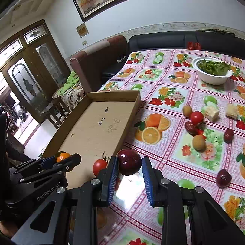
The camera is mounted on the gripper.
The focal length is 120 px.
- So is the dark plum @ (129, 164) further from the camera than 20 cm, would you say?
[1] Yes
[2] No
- 2
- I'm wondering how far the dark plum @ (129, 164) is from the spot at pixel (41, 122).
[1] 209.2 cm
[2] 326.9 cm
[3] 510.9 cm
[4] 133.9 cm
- 2
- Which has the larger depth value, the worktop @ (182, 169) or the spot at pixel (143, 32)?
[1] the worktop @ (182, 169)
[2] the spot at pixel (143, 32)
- 2
